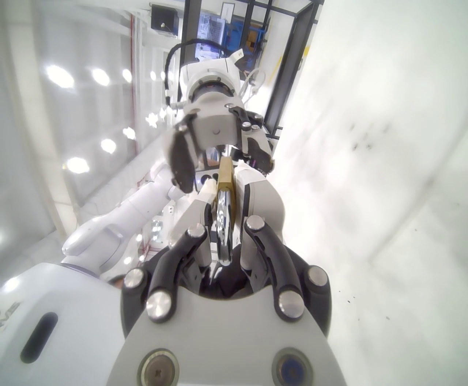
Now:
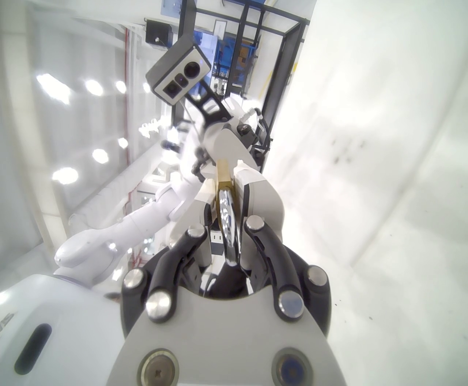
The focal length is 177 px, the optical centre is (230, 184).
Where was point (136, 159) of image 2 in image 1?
[144, 149]
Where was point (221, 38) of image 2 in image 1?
[228, 21]
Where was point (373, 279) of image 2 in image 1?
[393, 276]
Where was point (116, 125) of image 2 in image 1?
[123, 114]
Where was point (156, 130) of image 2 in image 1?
[163, 120]
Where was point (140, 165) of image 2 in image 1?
[148, 155]
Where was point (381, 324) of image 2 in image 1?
[399, 324]
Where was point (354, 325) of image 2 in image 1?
[368, 323]
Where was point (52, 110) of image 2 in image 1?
[60, 100]
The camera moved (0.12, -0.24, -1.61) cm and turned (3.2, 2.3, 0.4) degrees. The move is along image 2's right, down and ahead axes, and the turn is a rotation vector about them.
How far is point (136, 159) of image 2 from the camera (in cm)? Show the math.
Match in image 1: (144, 149)
Lens distortion: small
Without the rotation = (144, 149) rotated by (-3.2, -2.3, -0.4) degrees = (136, 159)
Shift in x = 136 - 136 = 0 px, too small to triangulate
Estimated depth ~ 555.0 cm
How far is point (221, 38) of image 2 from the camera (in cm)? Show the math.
Match in image 1: (228, 21)
Lens distortion: too large to triangulate
Estimated depth ~ 368.8 cm
